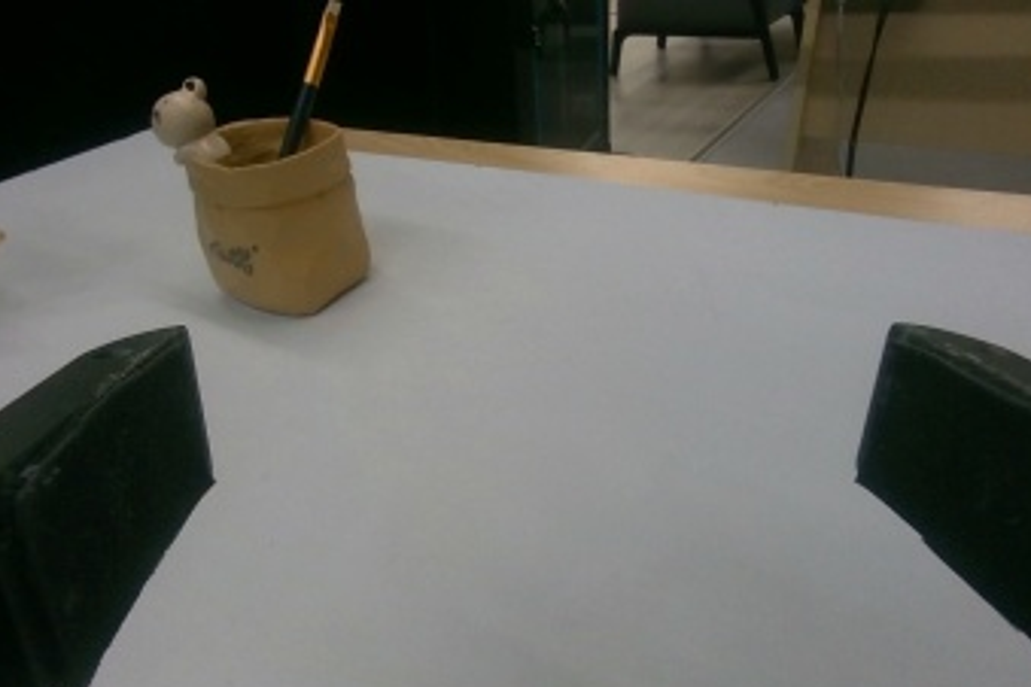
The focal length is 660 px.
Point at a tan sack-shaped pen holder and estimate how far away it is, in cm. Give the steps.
Position in the image: (278, 214)
Edges: (198, 235), (355, 199)
Size in pixels = sqrt((355 - 198)^2 + (235 - 199)^2) = 161 px
True size ≈ 7.8 cm
Distance from the camera = focal length * true size / size in pixels = 660 * 7.8 / 161 = 32.0 cm
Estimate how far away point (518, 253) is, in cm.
35.6
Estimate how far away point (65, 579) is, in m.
0.061
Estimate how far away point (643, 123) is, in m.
2.714
